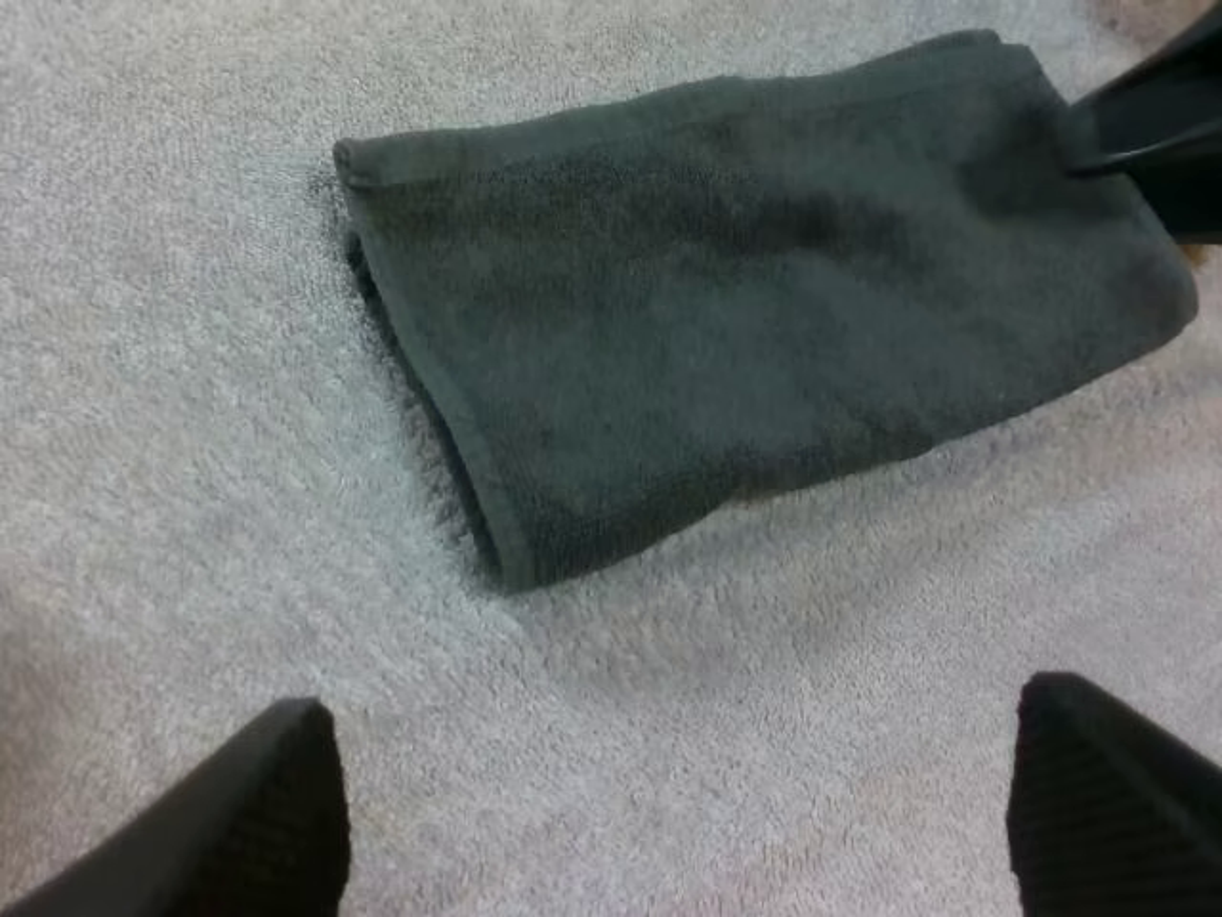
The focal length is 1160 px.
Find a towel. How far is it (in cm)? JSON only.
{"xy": [764, 323], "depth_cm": 37.8}
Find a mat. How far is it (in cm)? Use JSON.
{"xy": [193, 384], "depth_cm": 31.7}
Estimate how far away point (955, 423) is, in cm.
39.2
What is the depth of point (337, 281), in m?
0.342
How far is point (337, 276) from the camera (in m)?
0.342
